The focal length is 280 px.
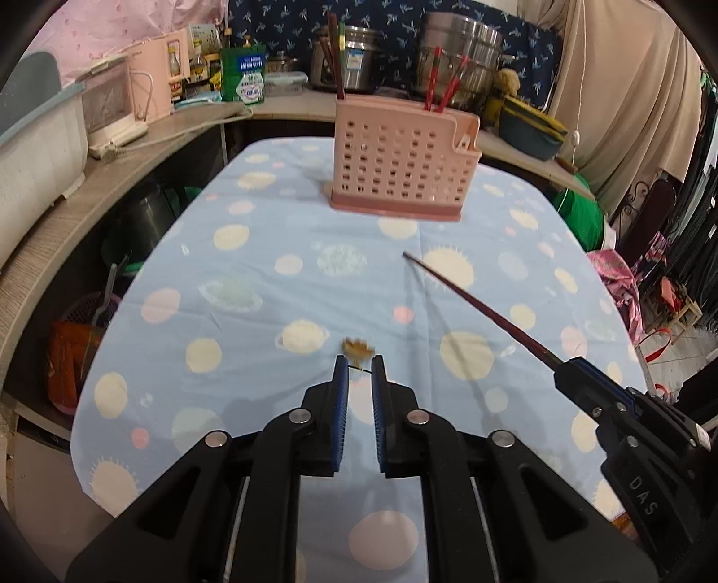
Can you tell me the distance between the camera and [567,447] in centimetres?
17.2

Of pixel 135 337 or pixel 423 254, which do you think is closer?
pixel 135 337

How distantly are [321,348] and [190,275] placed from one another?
167 mm

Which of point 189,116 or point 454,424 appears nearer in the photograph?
point 454,424

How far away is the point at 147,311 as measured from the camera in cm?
22.1

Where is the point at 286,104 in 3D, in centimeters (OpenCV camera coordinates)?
(-20.1, -51.1, 61.2)

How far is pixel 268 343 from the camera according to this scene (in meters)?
0.221

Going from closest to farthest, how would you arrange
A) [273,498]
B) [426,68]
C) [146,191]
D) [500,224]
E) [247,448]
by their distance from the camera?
[273,498], [247,448], [500,224], [146,191], [426,68]

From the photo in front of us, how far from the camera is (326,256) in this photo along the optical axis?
0.295m

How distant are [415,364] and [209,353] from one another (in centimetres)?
17.7

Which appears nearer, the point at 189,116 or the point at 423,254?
the point at 423,254

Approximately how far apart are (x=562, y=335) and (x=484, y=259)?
13.7 cm

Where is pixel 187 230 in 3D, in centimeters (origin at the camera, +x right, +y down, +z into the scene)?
(-22.4, -7.9, 30.3)

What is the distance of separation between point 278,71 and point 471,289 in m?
1.071

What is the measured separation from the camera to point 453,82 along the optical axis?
0.263m

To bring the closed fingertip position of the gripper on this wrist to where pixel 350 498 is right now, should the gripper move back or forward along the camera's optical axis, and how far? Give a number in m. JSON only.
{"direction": "forward", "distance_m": 0.020}

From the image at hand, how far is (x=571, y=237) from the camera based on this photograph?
1.363 ft

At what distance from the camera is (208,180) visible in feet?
2.185

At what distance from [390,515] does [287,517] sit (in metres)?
0.152

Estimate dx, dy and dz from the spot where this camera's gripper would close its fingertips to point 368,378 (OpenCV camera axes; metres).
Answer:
(0.007, 0.035, 0.082)

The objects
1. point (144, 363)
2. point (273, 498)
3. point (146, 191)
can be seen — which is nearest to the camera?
point (273, 498)

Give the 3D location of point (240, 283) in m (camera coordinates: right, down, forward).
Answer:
(-0.119, -0.008, 0.259)

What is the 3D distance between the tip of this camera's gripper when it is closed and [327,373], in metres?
0.090

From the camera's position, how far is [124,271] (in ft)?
1.420

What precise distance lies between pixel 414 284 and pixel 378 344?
8.1 centimetres

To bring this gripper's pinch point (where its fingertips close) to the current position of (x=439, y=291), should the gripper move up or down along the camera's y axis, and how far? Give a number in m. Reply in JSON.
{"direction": "up", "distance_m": 0.034}

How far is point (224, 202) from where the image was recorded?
348mm
